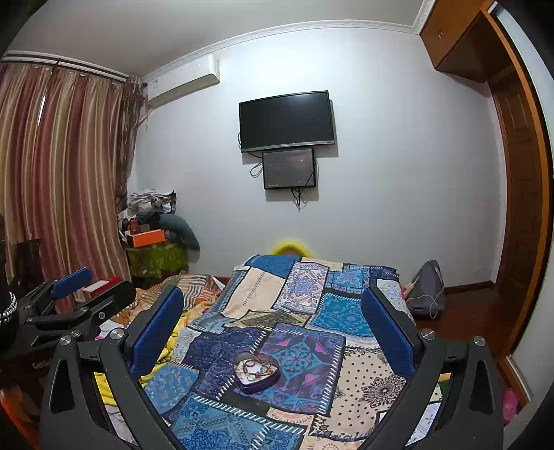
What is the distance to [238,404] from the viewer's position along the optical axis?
30.4 centimetres

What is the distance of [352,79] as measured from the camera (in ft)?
4.317

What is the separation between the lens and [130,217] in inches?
68.11

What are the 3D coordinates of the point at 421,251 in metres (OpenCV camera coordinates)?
(1.239, 0.180, 1.423)

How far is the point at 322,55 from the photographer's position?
1.326m

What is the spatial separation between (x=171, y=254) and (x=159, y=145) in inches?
45.61

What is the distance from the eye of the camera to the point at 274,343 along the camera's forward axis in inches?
19.10

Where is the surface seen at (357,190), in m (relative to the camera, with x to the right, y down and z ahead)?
(0.658, -0.289, 1.496)

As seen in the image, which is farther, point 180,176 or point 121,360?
point 180,176

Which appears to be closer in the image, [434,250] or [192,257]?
[434,250]

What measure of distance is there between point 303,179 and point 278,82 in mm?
878

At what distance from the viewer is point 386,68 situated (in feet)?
3.936

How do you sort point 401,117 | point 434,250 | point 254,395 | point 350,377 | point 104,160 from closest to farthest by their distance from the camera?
point 254,395
point 350,377
point 401,117
point 434,250
point 104,160

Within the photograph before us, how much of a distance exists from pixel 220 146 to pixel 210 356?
1667 mm

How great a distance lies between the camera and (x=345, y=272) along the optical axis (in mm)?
918

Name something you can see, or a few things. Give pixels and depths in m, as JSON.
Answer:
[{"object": "grey bag", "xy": [427, 290], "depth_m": 1.206}, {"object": "jewelry", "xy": [256, 367], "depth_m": 0.396}]

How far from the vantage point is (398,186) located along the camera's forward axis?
139.7cm

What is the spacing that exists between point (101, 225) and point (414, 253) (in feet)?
8.914
